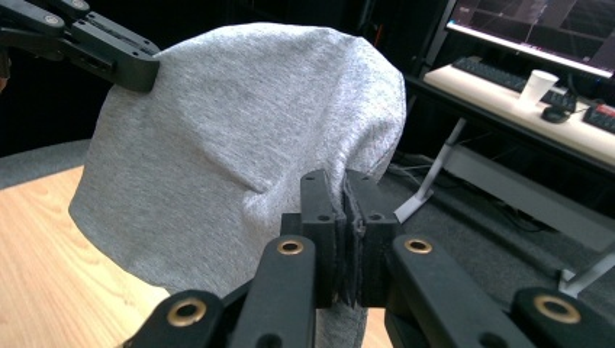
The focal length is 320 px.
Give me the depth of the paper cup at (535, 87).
1.00m from the camera.
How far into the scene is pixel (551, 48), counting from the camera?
The depth is 1.16m.
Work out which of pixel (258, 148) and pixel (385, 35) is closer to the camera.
Pixel (258, 148) is nearer the lens.
